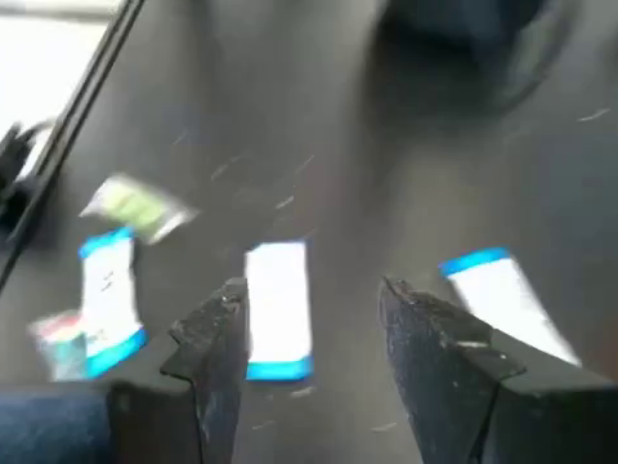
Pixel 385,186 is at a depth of 31.5 centimeters.
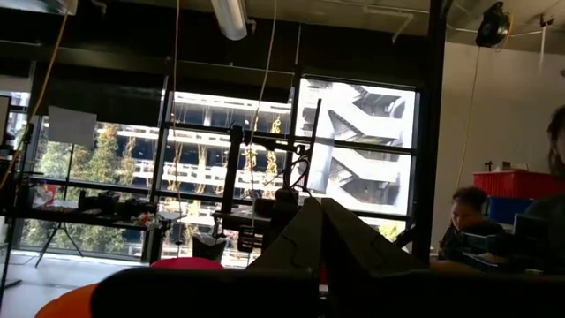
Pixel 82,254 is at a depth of 315.6 centimeters.
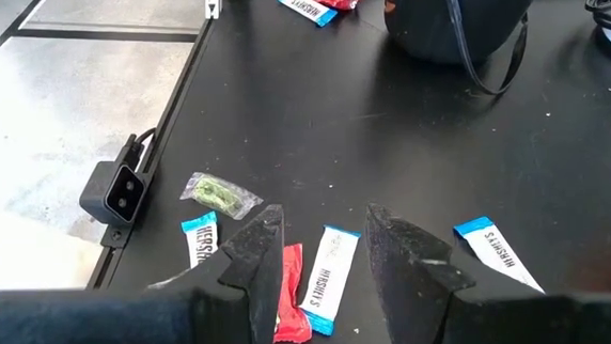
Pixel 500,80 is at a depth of 41.1 centimeters.
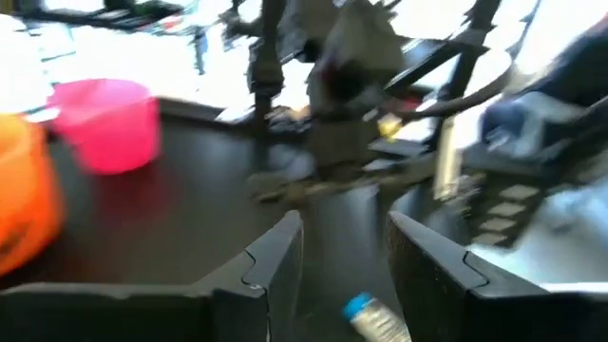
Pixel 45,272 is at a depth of 33.7 centimeters.
